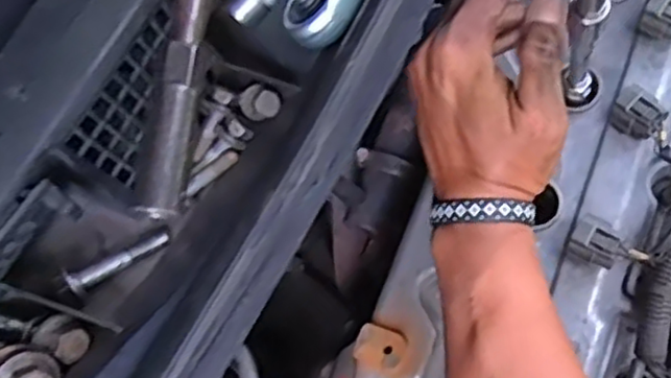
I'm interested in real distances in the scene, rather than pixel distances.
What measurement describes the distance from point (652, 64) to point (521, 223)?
181 mm

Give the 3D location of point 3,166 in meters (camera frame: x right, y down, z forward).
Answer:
(-0.091, -0.005, 0.227)

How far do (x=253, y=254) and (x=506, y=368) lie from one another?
0.136m

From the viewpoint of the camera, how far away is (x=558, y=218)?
1.409 ft

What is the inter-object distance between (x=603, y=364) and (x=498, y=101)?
189 mm

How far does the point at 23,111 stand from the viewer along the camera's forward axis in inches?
8.90

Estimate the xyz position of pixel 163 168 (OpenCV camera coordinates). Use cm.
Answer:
(-4.5, -0.5, 20.9)

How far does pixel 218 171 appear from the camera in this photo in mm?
286

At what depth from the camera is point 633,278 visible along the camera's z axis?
15.94 inches

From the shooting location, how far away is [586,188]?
0.427m

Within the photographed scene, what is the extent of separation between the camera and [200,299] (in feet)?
0.735

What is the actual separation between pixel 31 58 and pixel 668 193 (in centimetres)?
38.4

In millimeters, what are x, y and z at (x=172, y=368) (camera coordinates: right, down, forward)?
(-46, 54, 221)

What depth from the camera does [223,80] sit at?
294 millimetres

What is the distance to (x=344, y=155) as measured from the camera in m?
0.250

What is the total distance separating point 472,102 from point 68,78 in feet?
0.556

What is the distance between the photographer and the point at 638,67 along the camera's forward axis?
1.433ft
